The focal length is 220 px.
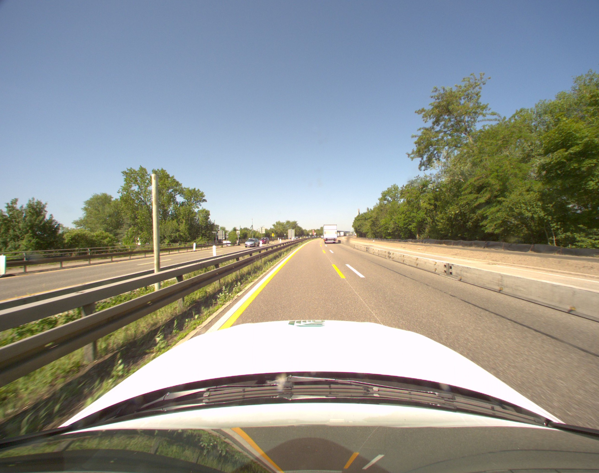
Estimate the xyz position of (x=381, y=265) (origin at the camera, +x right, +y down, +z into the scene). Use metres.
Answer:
(3.88, 1.47, 11.17)

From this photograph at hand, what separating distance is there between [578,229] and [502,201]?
5.50 meters

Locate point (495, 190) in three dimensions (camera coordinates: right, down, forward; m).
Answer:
(15.28, -3.51, 17.88)

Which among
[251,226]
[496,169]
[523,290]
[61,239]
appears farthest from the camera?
[251,226]

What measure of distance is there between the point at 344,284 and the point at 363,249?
15.0 metres

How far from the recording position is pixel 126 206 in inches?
1969

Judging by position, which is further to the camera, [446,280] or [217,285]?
[446,280]

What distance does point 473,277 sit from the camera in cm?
668

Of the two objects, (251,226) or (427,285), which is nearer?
(427,285)

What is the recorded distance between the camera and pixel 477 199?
64.7 feet

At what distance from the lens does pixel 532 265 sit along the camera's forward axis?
31.5ft

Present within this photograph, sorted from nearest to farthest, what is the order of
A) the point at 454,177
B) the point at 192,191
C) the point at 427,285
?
1. the point at 427,285
2. the point at 454,177
3. the point at 192,191

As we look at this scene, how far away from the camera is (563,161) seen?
1241 centimetres

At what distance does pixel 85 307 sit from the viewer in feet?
9.33

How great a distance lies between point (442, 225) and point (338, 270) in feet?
65.5

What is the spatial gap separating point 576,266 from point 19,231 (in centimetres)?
3749

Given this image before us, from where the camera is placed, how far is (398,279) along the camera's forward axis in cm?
754

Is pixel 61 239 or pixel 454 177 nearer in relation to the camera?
pixel 61 239

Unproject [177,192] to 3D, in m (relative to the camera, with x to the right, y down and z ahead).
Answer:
(-30.30, -10.13, 53.85)

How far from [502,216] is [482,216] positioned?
291 cm

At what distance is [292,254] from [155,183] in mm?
12616

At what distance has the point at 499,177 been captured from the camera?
60.0 ft

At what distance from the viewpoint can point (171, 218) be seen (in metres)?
52.9
